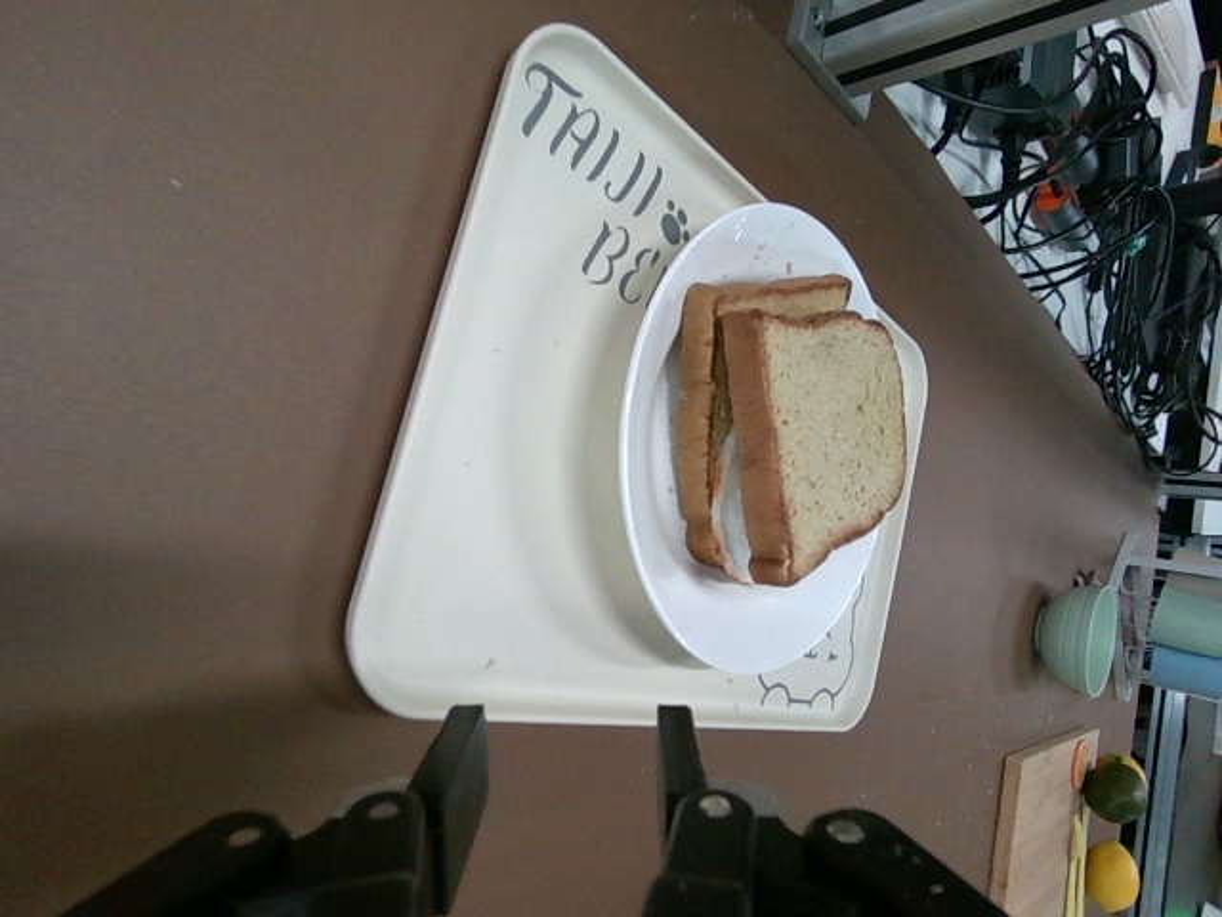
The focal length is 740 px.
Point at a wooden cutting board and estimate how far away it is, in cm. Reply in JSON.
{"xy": [1041, 797], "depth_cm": 81.1}
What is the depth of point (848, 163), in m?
0.450
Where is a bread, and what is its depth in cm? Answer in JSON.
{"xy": [816, 383], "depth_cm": 33.8}
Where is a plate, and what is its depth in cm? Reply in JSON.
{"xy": [739, 629], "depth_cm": 36.7}
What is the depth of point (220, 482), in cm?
21.1
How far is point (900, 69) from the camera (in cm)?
39.6
